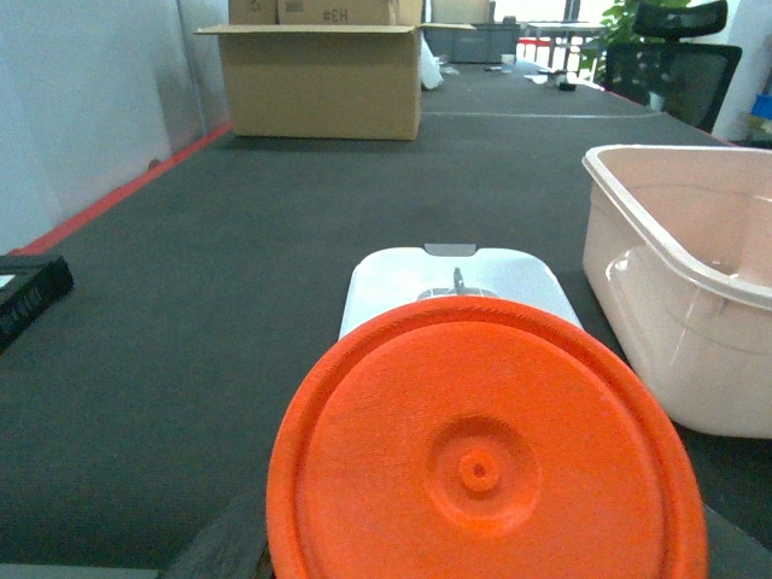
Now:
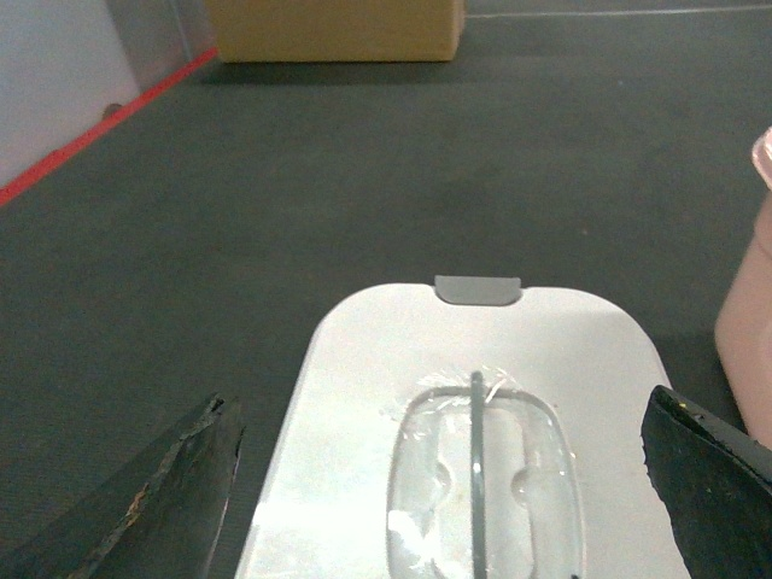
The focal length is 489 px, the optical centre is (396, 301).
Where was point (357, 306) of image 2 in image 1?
[378, 257]
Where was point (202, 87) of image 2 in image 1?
[223, 151]
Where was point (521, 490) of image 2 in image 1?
hidden
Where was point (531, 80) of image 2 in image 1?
[473, 153]
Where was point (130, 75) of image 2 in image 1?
[168, 140]
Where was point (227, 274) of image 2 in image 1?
[284, 250]
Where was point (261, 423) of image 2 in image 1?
[329, 311]
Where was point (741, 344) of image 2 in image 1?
[592, 257]
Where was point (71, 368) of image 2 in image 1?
[195, 292]
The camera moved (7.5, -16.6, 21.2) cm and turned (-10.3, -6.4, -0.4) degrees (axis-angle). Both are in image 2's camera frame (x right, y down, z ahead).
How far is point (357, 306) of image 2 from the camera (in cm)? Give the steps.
In image 1: (378, 257)
Lens distortion: small
With the camera's turn undone = (378, 257) rotated by (10.3, 6.4, 0.4) degrees = (434, 166)
Disparity in y = 166 - 306 = -140 px
Pixels from centre = 166 - 301 = -135 px
Depth = (focal length * move down - pixels from centre * move ahead) / disparity = (489 * (-16.6) - (-135) * 21.2) / (-140) = (-8117.4 - (-2862)) / (-140) = -5255.4 / (-140) = 37.5 cm
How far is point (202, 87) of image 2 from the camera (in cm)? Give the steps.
In image 1: (223, 151)
Lens distortion: small
With the camera's turn undone = (223, 151) rotated by (10.3, 6.4, 0.4) degrees = (273, 54)
Disparity in x = 273 - 202 = 71 px
Pixels from centre = 273 - 396 = -123 px
Depth = (focal length * move right - pixels from centre * move ahead) / disparity = (489 * 7.5 - (-123) * 21.2) / 71 = (3667.5 - (-2607.6)) / 71 = 6275.1 / 71 = 88.4 cm
